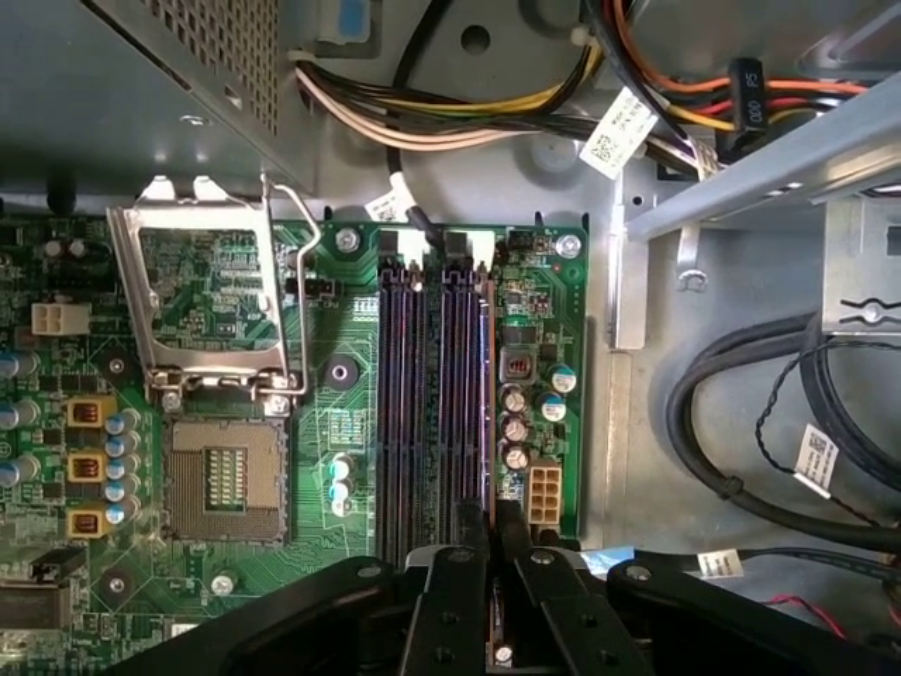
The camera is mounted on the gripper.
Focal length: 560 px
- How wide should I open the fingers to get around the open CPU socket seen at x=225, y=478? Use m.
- 0.040 m
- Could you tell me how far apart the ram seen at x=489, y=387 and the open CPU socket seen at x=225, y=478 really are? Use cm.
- 9.3 cm
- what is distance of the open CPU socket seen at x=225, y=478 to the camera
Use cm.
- 18.5 cm
